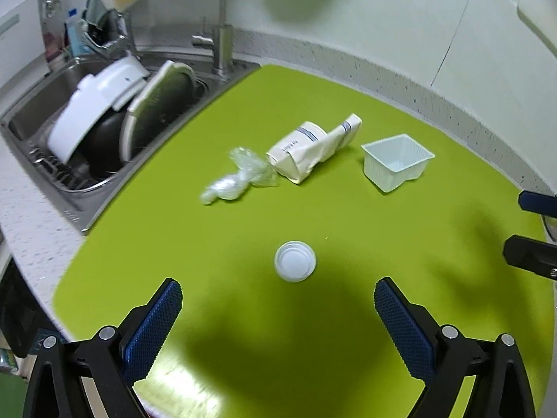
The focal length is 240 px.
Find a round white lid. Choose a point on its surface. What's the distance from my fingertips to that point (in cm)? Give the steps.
Where the fingertips would meet: pixel (278, 278), depth ≈ 13.1 cm
Round white lid: pixel (294, 262), depth ≈ 19.1 cm
Forward = object depth - fingertip depth = 19.1 - 13.1 = 6.0 cm
Right of the fingertips ≈ 1.3 cm
Down from the fingertips ≈ 0.3 cm
Total distance = sqrt(forward^2 + right^2 + down^2) = sqrt(6.0^2 + 1.3^2 + 0.3^2) = 6.1 cm
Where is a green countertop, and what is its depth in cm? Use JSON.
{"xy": [315, 341], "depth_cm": 16.2}
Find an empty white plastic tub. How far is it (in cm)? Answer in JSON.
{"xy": [395, 161], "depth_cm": 27.0}
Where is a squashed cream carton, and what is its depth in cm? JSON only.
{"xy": [311, 149], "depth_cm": 20.2}
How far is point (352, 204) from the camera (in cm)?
23.3
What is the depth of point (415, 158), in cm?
24.9
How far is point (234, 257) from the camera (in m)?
0.190
